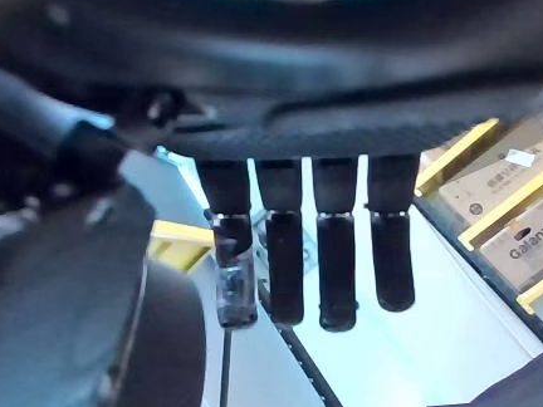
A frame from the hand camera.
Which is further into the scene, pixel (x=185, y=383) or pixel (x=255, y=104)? pixel (x=185, y=383)
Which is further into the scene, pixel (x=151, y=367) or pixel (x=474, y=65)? pixel (x=151, y=367)
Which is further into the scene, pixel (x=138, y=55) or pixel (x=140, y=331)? pixel (x=140, y=331)
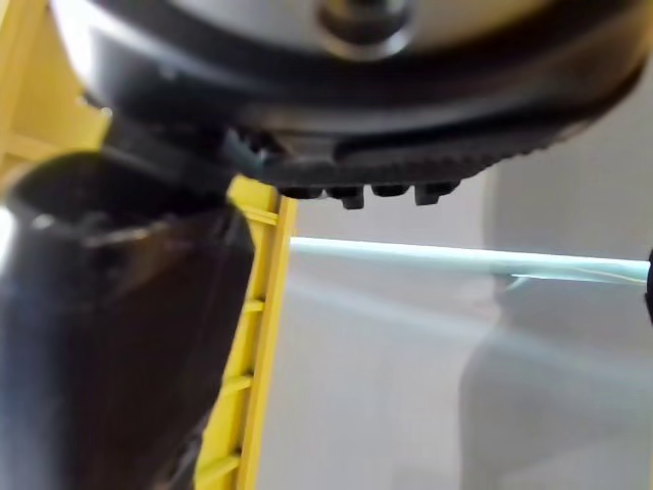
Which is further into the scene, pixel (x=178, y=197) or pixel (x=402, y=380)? pixel (x=402, y=380)
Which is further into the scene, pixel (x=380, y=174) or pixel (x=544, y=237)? pixel (x=544, y=237)
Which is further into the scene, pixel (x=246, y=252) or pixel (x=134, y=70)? pixel (x=246, y=252)
